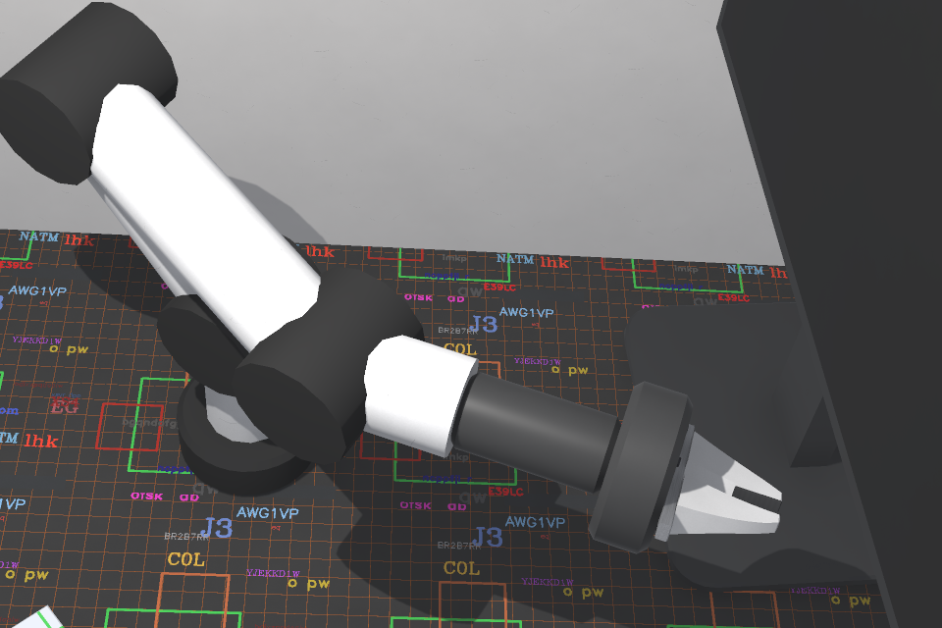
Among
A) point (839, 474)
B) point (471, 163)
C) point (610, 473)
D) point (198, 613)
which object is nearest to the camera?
point (610, 473)

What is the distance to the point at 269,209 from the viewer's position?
4.262 feet

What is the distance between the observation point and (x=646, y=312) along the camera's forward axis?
1077mm

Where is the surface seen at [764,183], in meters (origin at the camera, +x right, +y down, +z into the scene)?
(0.192, -0.086, 1.012)

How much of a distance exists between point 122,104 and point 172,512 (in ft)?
0.928

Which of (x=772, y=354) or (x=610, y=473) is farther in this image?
(x=772, y=354)

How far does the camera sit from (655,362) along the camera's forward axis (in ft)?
3.448

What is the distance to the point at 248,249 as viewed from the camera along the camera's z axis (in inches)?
30.32

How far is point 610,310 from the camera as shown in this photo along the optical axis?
1088mm

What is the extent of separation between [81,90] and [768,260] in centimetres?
73.6

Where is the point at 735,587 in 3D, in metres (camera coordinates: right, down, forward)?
(0.163, 0.168, 0.953)

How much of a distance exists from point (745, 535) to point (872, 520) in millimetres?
140

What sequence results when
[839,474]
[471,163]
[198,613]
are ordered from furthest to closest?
[471,163] > [839,474] > [198,613]

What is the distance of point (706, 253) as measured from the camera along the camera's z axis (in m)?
1.350

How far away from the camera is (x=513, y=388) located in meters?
0.758

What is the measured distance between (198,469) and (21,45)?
15.31 inches

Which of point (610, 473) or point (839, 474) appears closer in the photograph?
point (610, 473)

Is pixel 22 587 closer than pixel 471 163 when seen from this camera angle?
Yes

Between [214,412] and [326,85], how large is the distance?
34.3cm

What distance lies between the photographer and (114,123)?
79.2 cm

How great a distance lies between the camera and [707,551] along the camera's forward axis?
0.963m

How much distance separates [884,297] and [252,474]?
0.391m

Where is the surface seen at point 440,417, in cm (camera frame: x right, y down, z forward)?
(-1.5, 5.0, 74.5)
